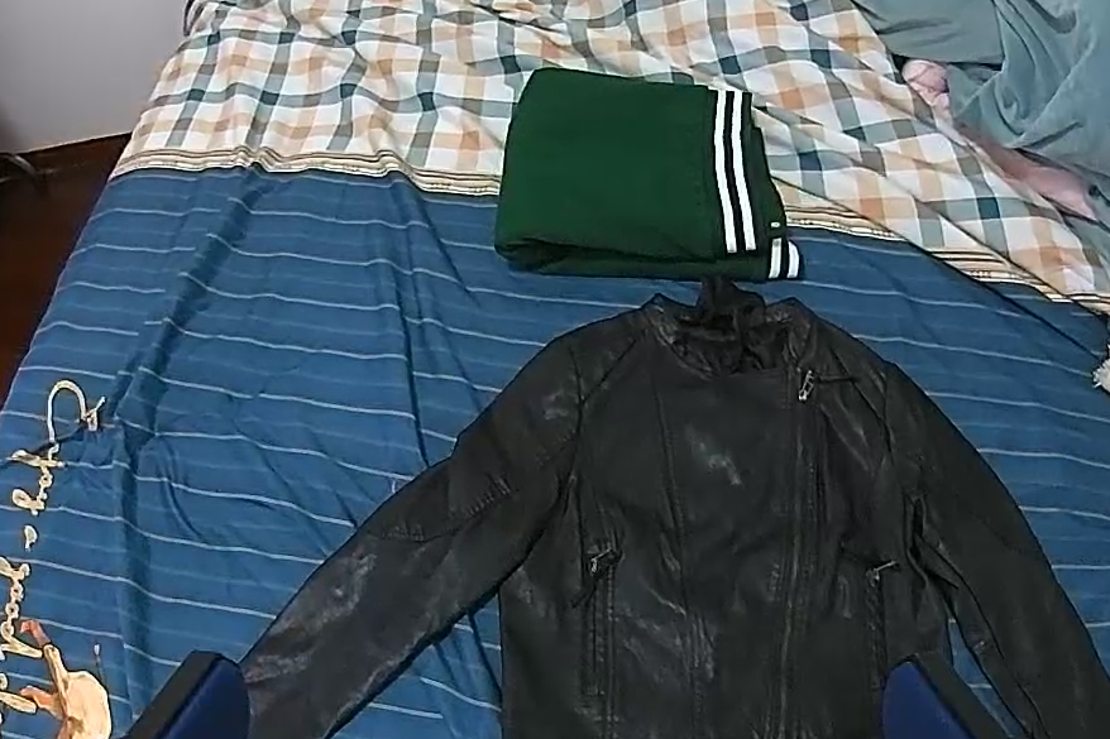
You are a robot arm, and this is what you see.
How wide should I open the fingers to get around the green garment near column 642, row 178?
285 mm
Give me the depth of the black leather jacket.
649 mm
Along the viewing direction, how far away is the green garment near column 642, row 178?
766 mm
